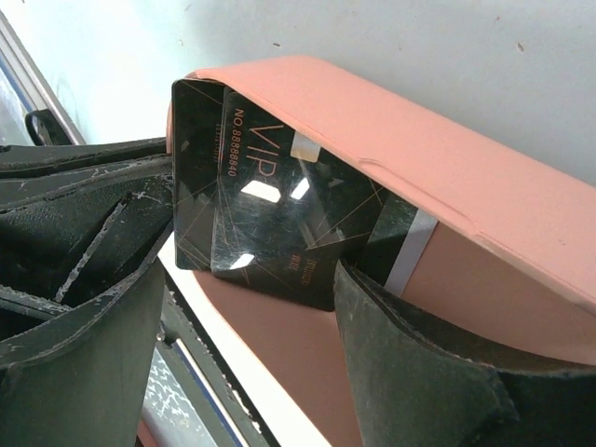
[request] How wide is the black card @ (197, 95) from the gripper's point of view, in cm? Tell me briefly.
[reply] Side to side, the width of the black card @ (197, 95) is about 1.5 cm.
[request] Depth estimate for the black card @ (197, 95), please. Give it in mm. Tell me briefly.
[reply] The distance from the camera to the black card @ (197, 95) is 118 mm.
